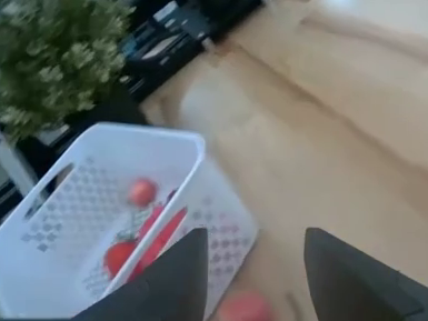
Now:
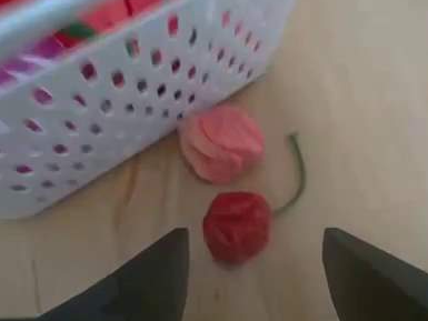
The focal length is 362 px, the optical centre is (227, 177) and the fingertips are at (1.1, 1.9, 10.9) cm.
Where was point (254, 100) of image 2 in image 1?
[258, 259]
